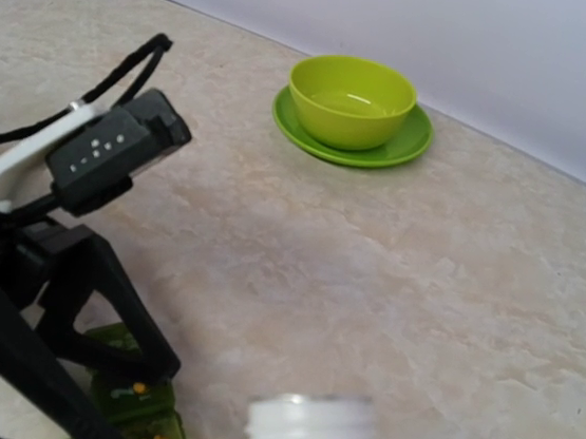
Q1. What distance separates the spot at x=105, y=116 from the spot at x=201, y=249, in inches? Digits only.
A1. 7.7

Q2. The spot at x=105, y=116 closer than 3.1 inches to the lens? (yes/no)
A2. No.

Q3. Estimate the true distance between the spot at x=111, y=99 and the spot at x=262, y=5. Give it in inches. Digits only.
A3. 10.5

Q4. How far is the spot at x=580, y=212 from where the picture was taken, in inches? Digits only.
A4. 18.0

Q5. What's the depth of the spot at x=148, y=149 in this frame, in inches? Digits only.
A5. 7.3

Q6. If I'm looking through this camera, how far away is the spot at x=262, y=5, in inches? Digits only.
A6. 26.4

Q7. nearer the camera? the spot at x=545, y=173 or the spot at x=201, y=249
A7. spot at x=201, y=249

